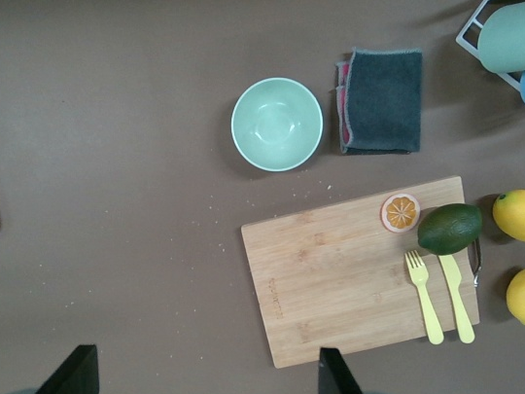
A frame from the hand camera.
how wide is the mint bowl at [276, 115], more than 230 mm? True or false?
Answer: False.
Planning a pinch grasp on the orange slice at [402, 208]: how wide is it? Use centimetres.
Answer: 5.5 cm.
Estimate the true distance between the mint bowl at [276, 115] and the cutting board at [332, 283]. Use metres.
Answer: 0.262 m.
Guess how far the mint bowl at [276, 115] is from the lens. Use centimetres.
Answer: 52.4 cm.
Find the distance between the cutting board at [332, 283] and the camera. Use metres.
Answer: 0.569 m.
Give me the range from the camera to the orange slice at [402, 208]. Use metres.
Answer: 0.544 m.
